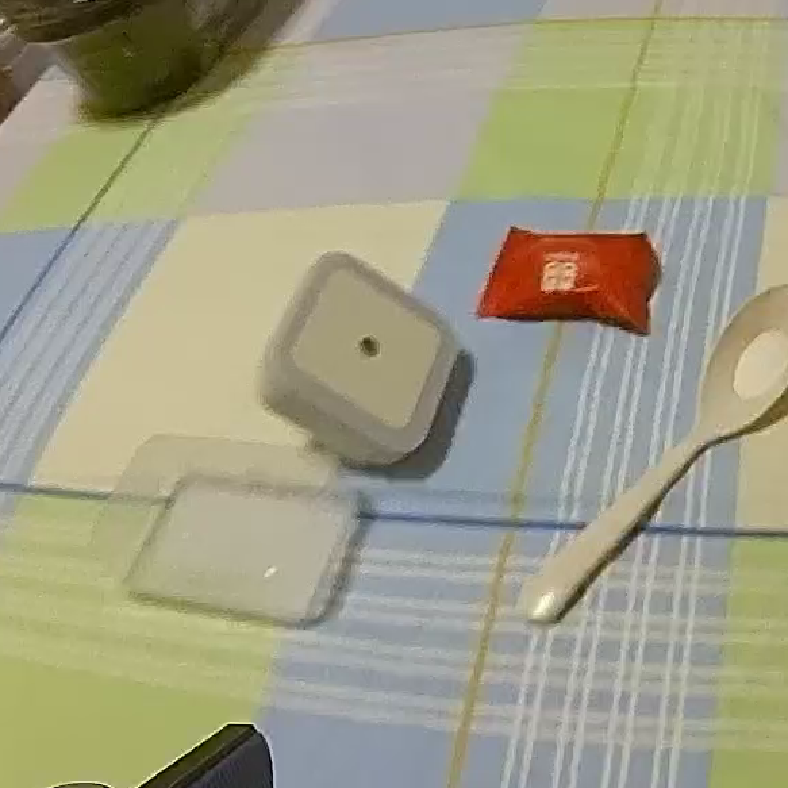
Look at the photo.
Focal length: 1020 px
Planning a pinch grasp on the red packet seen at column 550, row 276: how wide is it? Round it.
4 cm

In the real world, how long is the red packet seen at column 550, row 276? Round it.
7 cm

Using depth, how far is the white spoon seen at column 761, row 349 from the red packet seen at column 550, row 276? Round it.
9 cm

